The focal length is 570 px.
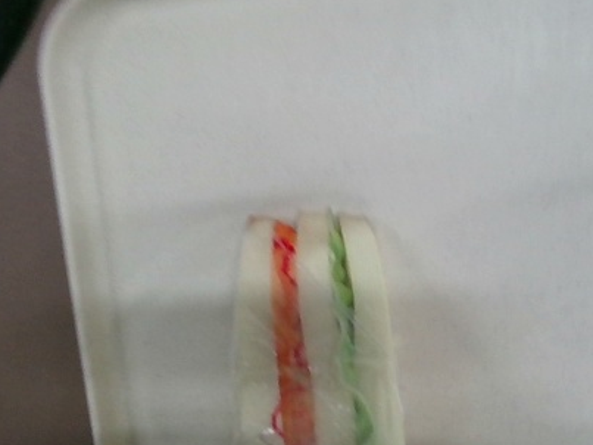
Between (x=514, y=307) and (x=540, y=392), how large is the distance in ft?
0.114

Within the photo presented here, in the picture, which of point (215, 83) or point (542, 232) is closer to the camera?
point (542, 232)

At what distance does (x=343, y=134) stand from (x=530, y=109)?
0.067 metres

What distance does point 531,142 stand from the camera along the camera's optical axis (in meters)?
0.199

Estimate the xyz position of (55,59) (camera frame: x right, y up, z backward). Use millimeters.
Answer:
(-90, 60, -229)

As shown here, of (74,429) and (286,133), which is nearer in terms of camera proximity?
(286,133)

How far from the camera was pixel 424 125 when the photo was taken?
0.678ft

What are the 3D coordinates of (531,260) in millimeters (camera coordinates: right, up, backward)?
(86, -14, -201)

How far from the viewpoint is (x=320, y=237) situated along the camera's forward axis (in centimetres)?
19.7

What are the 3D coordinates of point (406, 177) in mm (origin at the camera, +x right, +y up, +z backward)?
(41, 16, -209)

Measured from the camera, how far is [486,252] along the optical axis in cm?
20.4

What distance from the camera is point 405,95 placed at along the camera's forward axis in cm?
20.7

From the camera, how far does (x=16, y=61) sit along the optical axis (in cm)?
24.0

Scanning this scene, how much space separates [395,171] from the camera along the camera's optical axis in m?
0.210

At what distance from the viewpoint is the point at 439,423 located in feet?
0.694

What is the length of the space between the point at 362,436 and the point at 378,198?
3.46 inches

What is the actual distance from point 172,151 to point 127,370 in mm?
91

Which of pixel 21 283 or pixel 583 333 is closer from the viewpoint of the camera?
pixel 583 333

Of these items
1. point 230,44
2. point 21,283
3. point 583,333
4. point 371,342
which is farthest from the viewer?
point 21,283

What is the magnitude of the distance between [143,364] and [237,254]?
6.1 centimetres

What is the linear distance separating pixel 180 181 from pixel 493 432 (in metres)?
0.154

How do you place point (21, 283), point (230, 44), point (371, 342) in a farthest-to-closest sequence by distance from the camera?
1. point (21, 283)
2. point (230, 44)
3. point (371, 342)

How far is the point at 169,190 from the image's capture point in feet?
0.745
